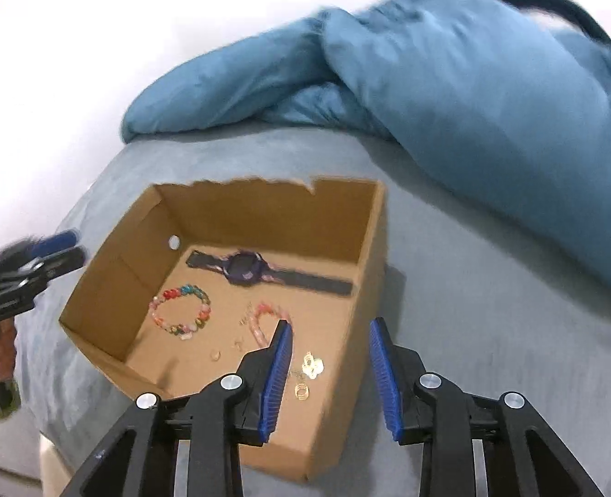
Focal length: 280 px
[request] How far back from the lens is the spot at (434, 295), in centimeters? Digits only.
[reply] 26.0
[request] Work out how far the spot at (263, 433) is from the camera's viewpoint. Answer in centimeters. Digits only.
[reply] 6.3
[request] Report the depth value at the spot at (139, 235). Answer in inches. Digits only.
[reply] 12.3
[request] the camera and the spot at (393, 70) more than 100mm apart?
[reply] yes
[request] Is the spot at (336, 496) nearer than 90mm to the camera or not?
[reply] no
